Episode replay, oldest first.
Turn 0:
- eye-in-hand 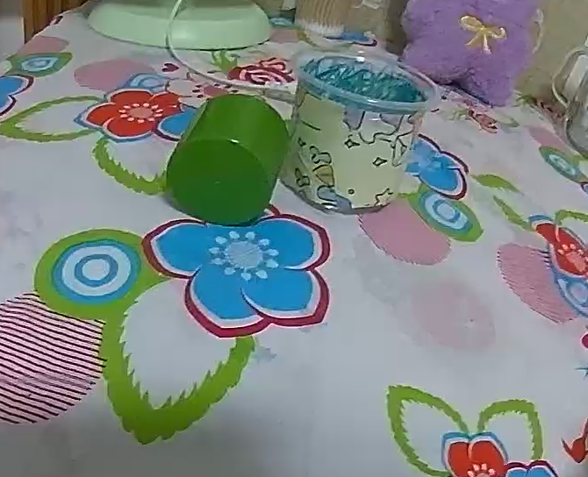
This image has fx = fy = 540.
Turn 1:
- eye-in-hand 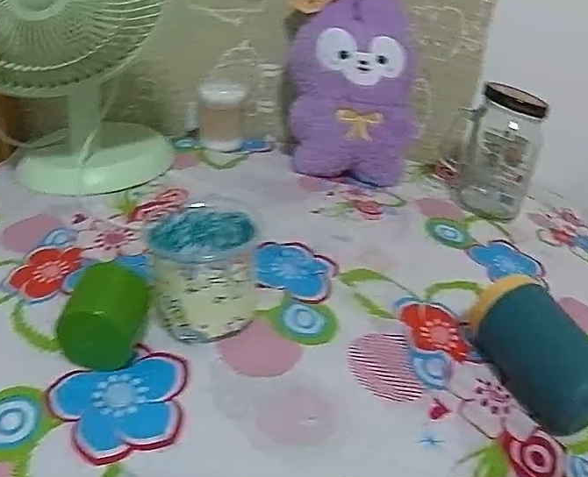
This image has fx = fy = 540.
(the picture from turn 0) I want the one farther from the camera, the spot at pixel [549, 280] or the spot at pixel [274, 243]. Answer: The spot at pixel [549, 280].
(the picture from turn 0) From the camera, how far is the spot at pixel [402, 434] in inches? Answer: About 8 in.
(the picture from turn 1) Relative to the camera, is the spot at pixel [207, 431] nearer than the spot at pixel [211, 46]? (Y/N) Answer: Y.
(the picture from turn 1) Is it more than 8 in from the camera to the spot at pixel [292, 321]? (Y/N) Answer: Y.
